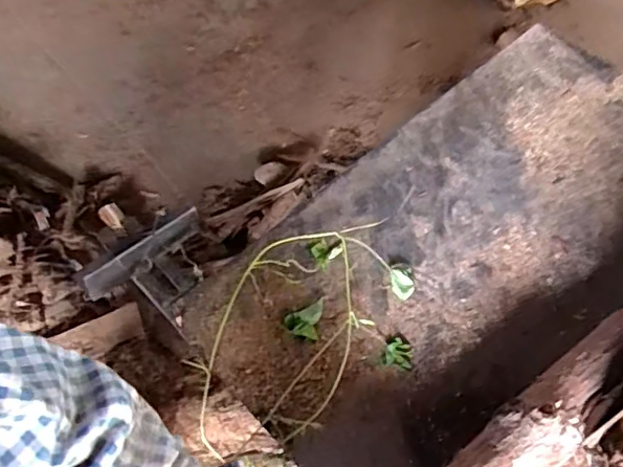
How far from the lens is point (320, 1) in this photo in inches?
80.71

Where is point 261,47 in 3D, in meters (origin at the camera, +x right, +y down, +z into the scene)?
(-0.165, -0.614, 1.950)

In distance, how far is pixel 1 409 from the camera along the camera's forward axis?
0.34m

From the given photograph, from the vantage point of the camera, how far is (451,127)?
2.667 ft

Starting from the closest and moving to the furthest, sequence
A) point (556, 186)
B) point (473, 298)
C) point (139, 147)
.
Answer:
point (473, 298) → point (556, 186) → point (139, 147)

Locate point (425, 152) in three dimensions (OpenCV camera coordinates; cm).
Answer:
(15.7, -11.1, 79.7)

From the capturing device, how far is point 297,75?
1.88 metres

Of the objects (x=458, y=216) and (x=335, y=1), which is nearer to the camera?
(x=458, y=216)

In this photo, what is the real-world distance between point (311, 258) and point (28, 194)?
113.4 cm

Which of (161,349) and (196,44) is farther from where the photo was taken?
(196,44)

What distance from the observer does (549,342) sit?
0.67 m

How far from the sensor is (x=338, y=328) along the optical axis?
0.68 metres

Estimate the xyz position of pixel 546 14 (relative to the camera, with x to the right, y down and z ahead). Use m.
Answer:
(0.771, -0.721, 1.885)

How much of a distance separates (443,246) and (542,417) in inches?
9.60

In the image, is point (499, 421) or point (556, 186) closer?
point (499, 421)

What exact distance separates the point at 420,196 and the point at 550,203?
0.17 meters

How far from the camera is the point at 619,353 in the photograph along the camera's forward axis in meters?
0.61

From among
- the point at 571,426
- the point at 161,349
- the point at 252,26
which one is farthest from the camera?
the point at 252,26

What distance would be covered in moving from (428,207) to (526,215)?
0.13 meters

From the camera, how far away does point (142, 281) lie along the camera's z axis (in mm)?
727

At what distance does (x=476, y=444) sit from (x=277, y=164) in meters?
1.16

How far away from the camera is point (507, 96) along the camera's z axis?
842 mm

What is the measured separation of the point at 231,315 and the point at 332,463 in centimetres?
20.2
